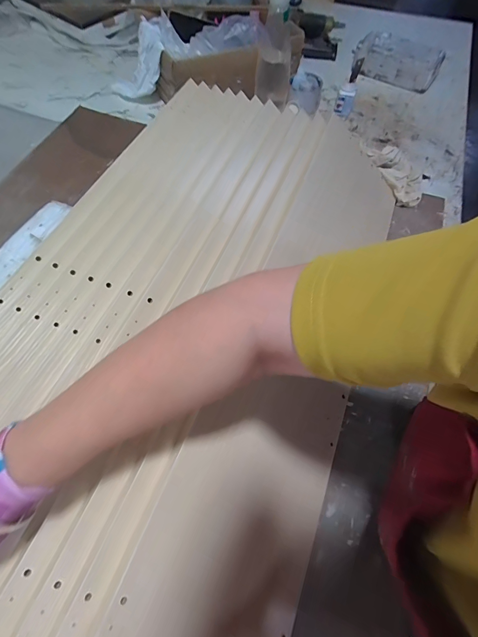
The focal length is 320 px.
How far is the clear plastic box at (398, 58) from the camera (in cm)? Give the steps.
Edges: (353, 52), (439, 69)
Actual span: about 21.7 cm
Apparent span = sqrt((439 - 353)^2 + (69 - 52)^2) = 88 px
Distance = focal length * actual span / apparent span = 320 * 21.7 / 88 = 78.9 cm
